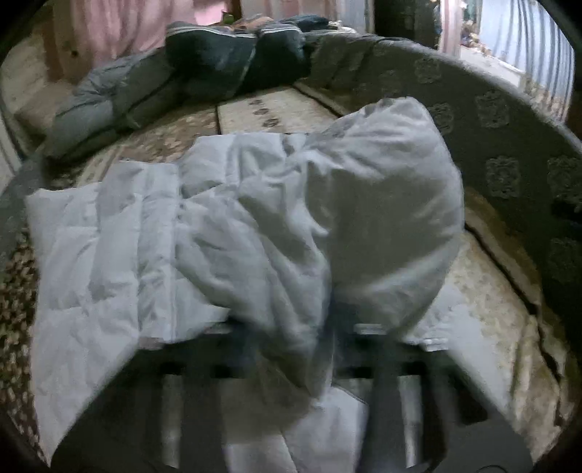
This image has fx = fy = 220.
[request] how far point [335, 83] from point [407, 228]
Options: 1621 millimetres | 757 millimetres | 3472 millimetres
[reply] 757 millimetres
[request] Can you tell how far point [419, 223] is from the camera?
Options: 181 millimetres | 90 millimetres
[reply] 90 millimetres
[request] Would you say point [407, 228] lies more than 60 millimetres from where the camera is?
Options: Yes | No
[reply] Yes
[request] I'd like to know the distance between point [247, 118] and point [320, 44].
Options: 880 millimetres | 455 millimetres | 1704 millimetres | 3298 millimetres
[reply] 455 millimetres
